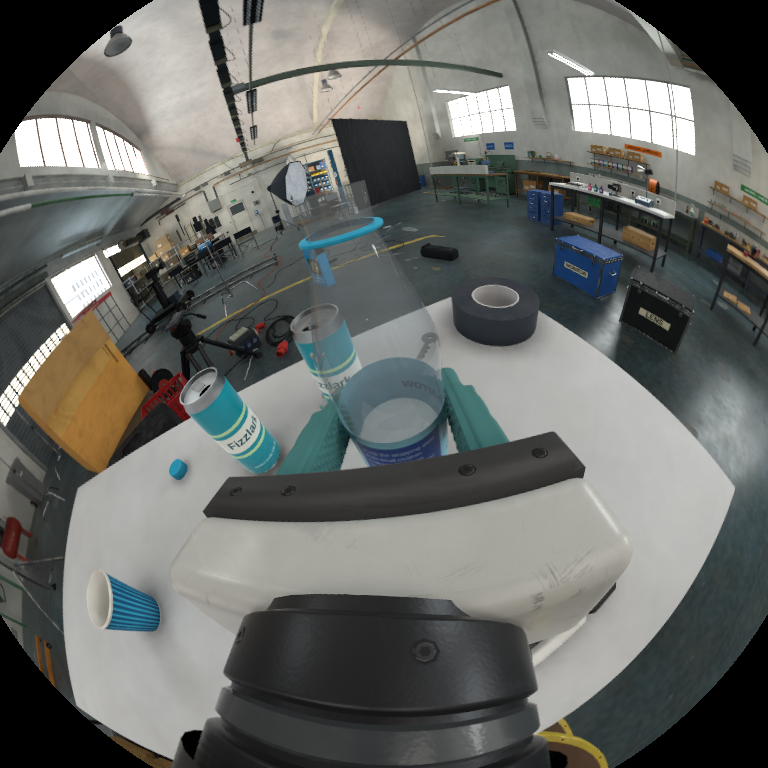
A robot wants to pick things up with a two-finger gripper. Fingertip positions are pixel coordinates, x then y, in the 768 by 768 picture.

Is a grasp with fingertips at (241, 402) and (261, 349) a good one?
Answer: No

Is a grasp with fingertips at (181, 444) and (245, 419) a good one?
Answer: No

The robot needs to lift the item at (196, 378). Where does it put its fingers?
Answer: [[190, 429], [238, 380]]

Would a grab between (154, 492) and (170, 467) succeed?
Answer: No

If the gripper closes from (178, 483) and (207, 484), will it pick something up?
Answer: No

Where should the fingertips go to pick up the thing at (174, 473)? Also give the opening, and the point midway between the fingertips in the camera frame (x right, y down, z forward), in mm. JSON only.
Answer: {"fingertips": [[172, 483], [188, 458]], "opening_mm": 53, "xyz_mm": [-337, 144, 342]}

